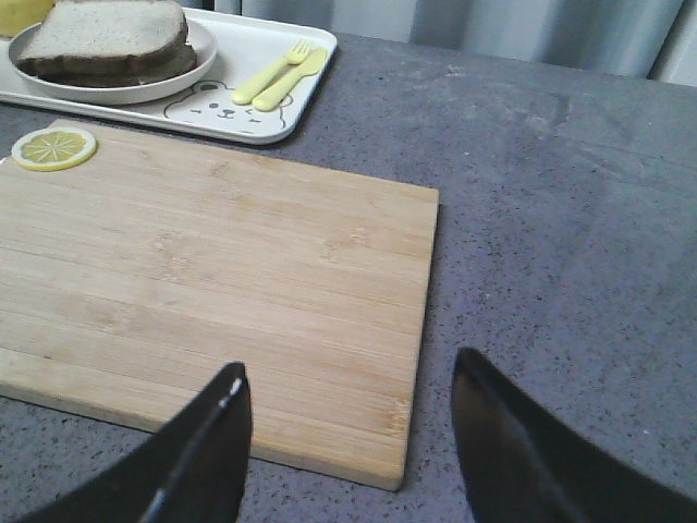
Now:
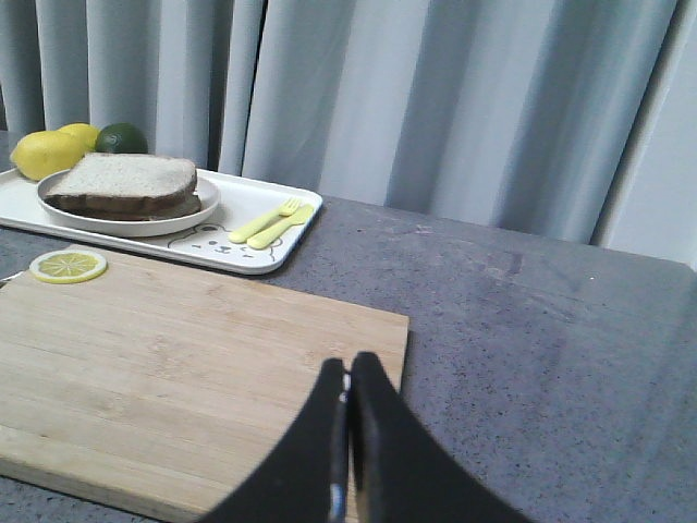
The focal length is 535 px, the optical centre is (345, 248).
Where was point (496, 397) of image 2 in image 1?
[534, 279]
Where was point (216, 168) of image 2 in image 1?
[212, 5]
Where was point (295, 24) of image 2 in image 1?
out of view
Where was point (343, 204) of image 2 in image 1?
[361, 43]
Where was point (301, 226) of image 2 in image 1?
[313, 77]
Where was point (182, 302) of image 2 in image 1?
[184, 186]
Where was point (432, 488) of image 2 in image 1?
on the gripper
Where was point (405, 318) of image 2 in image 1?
[434, 192]
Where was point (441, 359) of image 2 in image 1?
[474, 236]
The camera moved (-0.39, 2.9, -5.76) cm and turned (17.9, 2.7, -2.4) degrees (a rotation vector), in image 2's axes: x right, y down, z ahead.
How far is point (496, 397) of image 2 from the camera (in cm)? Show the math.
In image 1: (534, 279)
Lens distortion: small
Without the rotation = (534, 279) rotated by (-17.9, -2.7, 2.4) degrees = (513, 462)
Parallax in y = 462 − 397 = 65 px
Pixels from centre = 462 − 248 = 214 px
Depth = (focal length × move down − pixels from centre × move ahead) / parallax = (535 × 2.9 − 214 × (-5.76)) / 65 = (1551.5 − (-1232.64)) / 65 = 2784.14 / 65 = 42.8 cm
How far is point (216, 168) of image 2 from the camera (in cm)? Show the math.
In image 1: (212, 5)
Lens distortion: small
Without the rotation = (212, 5) rotated by (-17.9, -2.7, 2.4) degrees = (204, 180)
Parallax in x = 204 − 216 = -12 px
Pixels from centre = 204 − 345 = -141 px
Depth = (focal length × move right − pixels from centre × move ahead) / parallax = (535 × (-0.39) − (-141) × (-5.76)) / (-12) = (-208.65 − 812.16) / (-12) = -1020.81 / (-12) = 85.1 cm
